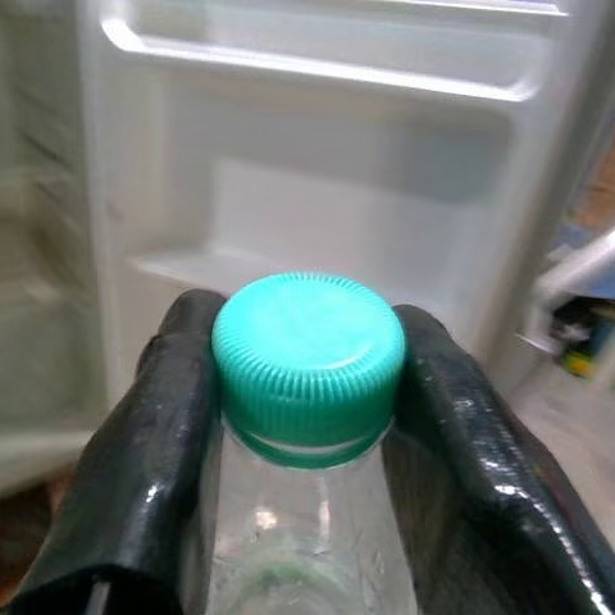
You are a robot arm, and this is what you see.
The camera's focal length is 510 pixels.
Q1. open gripper how much for the teal ribbed cap (millimeters)?
A1. 27

Q2. The teal ribbed cap is how far from the camera (millimeters)?
A2. 77

